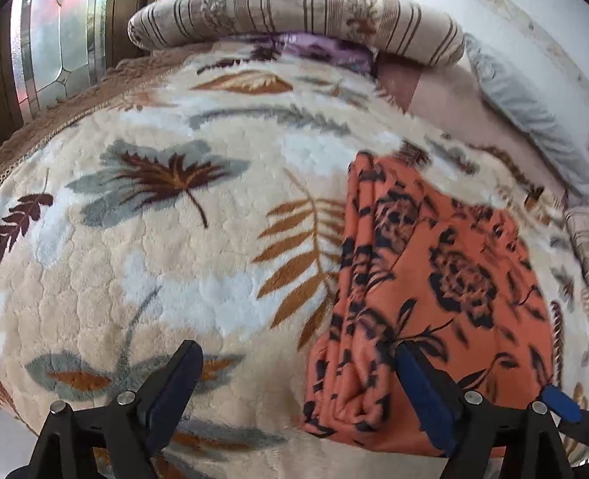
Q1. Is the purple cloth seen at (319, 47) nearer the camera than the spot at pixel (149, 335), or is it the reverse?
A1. spot at pixel (149, 335)

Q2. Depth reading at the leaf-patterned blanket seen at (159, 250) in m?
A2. 0.164

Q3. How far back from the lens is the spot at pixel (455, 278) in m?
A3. 0.165

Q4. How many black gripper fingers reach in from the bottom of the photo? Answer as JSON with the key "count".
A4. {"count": 2}

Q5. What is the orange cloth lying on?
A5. A cream bed cover with a leaf pattern

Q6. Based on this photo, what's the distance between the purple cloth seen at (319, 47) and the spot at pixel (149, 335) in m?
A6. 0.584

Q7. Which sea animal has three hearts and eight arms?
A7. An octopus

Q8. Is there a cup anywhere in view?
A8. No, there is no cup in view.

